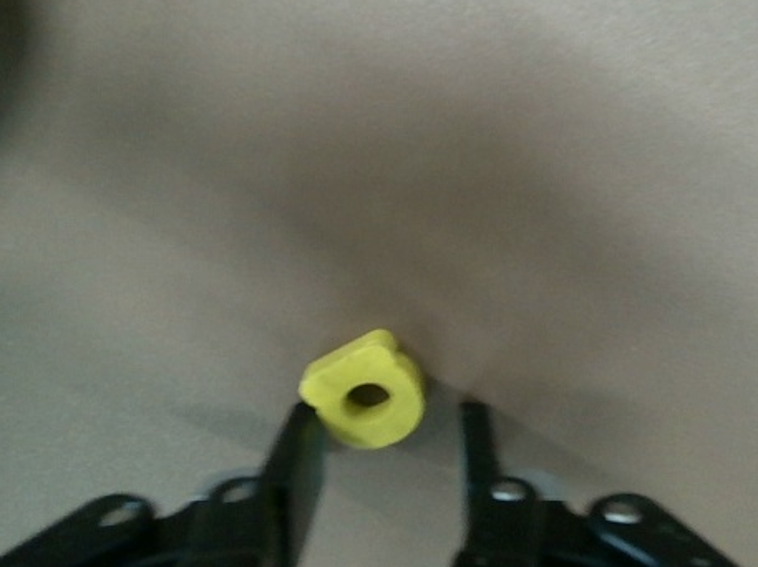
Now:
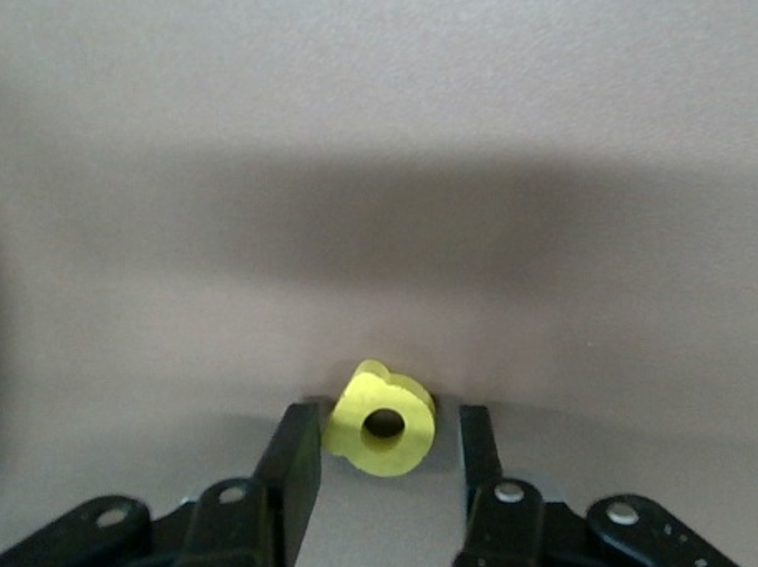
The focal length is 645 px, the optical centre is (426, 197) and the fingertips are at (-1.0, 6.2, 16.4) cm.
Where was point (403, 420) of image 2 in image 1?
[391, 393]
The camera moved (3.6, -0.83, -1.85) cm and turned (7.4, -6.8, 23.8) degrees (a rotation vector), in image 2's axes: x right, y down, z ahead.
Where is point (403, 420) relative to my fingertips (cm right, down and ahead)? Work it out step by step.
Same point in image 1: (391, 393)
Lens distortion: small
Without the rotation = (391, 393) rotated by (-7.4, 6.8, -23.8) degrees = (570, 469)
Shift in x = 570 - 403 = 167 px
Pixels from centre = 570 - 426 = 144 px
Depth = (focal length × move right - pixels from centre × move ahead) / shift = (645 × 3.6 - 144 × (-1.85)) / 167 = (2322 - (-266.4)) / 167 = 2588.4 / 167 = 15.5 cm
Right of the camera = (x - centre x) × depth / focal length = (403 - 426) × 15.5 / 645 = -0.6 cm
Down from the camera = (y - centre y) × depth / focal length = (420 - 197) × 15.5 / 645 = 5.4 cm
From the fingertips = (right, down, depth) - fingertips = (-0.6, 5.4, 15.5) - (-1.0, 6.2, 16.4) = (0.4, -0.8, -0.9) cm
Is that point where the fingertips would close? yes
